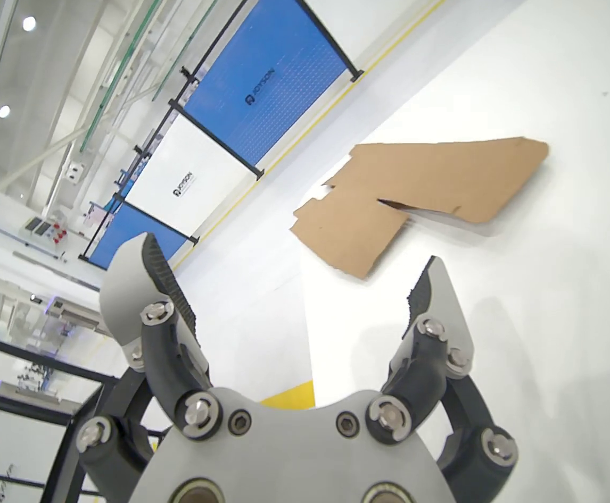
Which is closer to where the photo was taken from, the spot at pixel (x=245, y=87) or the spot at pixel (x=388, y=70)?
the spot at pixel (x=388, y=70)
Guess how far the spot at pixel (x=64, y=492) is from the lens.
1.7 ft
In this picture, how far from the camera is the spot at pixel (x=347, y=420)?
0.2 ft
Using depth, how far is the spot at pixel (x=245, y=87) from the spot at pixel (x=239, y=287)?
6.1 ft
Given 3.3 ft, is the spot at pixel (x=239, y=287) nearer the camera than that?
no
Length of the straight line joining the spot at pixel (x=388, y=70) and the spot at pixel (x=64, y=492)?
9.1 ft
